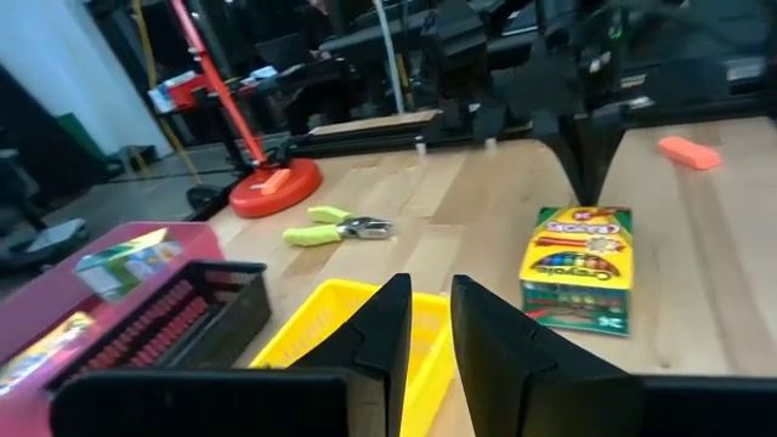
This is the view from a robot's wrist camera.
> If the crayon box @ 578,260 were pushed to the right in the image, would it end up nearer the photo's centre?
No.
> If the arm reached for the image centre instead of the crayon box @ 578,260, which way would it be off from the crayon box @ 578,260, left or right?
Left.
